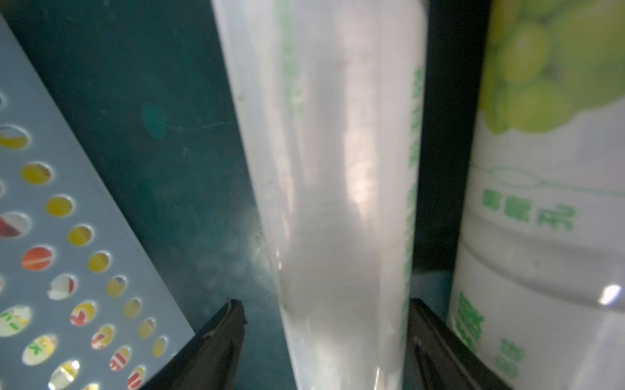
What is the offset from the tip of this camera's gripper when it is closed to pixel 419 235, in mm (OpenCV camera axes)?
(46, -32, 4)

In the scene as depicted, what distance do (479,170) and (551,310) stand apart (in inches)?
1.36

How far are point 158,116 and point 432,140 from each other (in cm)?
11.9

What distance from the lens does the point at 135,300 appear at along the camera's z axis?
0.118 metres

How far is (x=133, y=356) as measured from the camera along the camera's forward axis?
4.41 inches

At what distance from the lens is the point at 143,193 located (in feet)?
0.389

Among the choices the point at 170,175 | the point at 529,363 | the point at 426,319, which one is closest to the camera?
the point at 529,363

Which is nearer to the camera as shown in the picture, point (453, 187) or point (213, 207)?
point (453, 187)

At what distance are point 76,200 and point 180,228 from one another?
44 millimetres

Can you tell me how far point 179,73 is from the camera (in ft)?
0.301

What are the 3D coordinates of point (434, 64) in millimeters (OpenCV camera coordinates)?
(40, -40, 75)

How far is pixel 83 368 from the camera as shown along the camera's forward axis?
93 millimetres

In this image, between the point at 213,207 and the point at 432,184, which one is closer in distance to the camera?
the point at 432,184

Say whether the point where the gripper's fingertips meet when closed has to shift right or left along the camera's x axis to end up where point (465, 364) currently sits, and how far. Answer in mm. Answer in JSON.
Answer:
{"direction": "right", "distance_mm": 43}

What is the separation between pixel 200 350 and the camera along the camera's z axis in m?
0.070

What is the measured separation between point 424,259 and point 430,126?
5.7cm

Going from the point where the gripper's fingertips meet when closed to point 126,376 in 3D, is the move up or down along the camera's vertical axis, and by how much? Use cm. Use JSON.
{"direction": "down", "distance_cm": 3.4}

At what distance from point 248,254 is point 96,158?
0.302 feet

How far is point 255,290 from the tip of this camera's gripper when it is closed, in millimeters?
51

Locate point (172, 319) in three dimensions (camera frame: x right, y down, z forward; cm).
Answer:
(-9.0, 7.5, 13.6)

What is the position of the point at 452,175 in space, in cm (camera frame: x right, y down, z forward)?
(5.4, -0.6, 8.7)

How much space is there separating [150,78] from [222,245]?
0.266ft

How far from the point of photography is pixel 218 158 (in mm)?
103

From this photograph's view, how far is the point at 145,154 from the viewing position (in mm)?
109

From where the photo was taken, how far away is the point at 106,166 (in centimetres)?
11.5

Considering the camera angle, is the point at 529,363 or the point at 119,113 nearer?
the point at 529,363

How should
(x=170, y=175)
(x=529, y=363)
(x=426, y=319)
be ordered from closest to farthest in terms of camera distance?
(x=529, y=363) → (x=426, y=319) → (x=170, y=175)
